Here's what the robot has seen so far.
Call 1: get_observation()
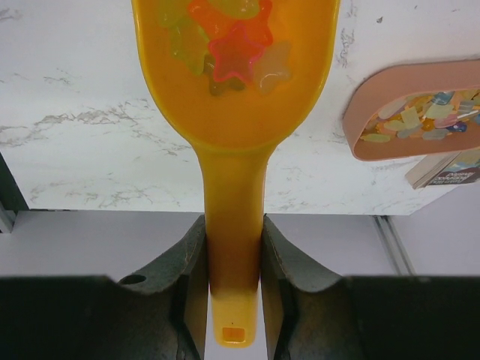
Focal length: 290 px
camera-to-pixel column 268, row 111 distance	9.5 centimetres.
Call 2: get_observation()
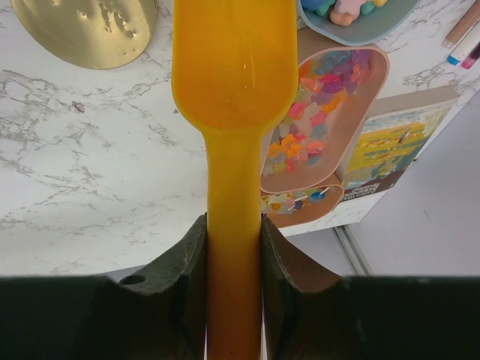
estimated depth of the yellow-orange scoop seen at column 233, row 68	11.0 centimetres.
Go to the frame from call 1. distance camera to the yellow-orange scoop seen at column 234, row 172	10.3 centimetres.
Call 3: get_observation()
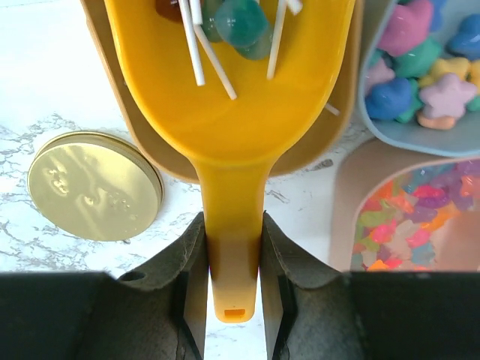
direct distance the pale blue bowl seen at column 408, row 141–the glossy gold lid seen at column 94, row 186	18.5 centimetres.
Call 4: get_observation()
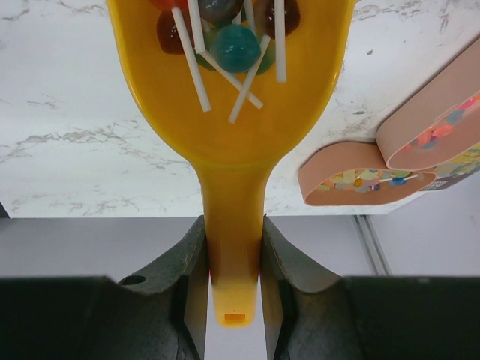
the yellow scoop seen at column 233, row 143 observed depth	9.0 centimetres.
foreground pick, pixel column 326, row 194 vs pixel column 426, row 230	Pixel column 326, row 194.
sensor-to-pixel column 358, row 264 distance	65.0 centimetres.
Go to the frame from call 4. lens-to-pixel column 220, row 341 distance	46.7 centimetres.
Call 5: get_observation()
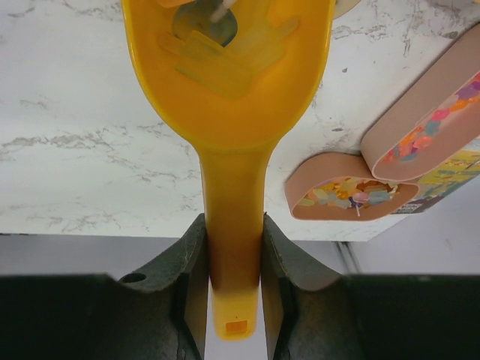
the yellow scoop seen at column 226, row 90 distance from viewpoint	8.1 centimetres.
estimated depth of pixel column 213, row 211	10.1 centimetres.
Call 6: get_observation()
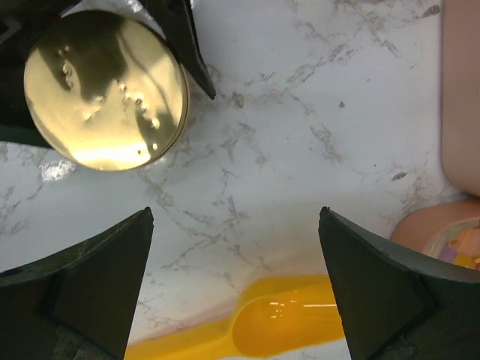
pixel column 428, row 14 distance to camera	22.4 centimetres.
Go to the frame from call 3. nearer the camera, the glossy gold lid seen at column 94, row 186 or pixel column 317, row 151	Pixel column 317, row 151.
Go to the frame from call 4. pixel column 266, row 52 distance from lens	8.7 centimetres.
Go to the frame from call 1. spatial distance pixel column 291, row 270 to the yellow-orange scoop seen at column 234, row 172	4.0 centimetres.
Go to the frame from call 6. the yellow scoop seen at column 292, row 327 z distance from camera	24.7 centimetres.
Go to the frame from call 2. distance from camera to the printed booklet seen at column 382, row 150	38.8 centimetres.
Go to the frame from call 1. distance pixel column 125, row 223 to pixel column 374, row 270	50.7 centimetres.
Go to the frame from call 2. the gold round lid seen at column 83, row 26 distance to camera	19.0 centimetres.
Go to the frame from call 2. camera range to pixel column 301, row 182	37.2 centimetres.
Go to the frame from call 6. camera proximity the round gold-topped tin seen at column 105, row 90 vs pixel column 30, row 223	The round gold-topped tin seen at column 105, row 90.
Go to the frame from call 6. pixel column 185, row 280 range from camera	25.3 centimetres.
